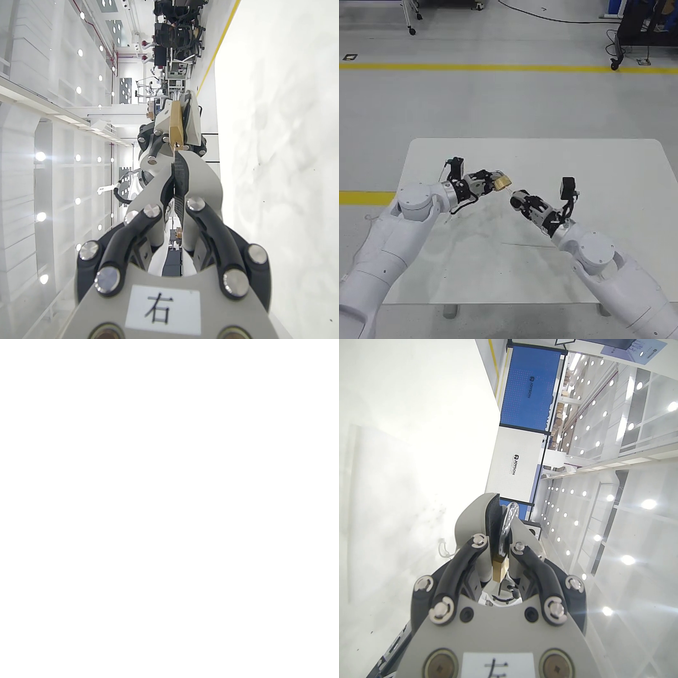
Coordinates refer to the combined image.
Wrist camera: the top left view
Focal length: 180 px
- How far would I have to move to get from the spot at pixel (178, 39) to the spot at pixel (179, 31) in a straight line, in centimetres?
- I'd say 14.8 centimetres.
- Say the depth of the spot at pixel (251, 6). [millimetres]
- The camera is 286 millimetres from the spot at pixel (251, 6).
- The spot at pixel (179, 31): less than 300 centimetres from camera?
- nope
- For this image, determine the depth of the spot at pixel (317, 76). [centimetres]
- The depth is 17.5 centimetres.
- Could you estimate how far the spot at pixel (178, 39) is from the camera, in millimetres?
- Roughly 3831 millimetres.
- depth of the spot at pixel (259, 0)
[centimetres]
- About 25.9 centimetres from the camera.
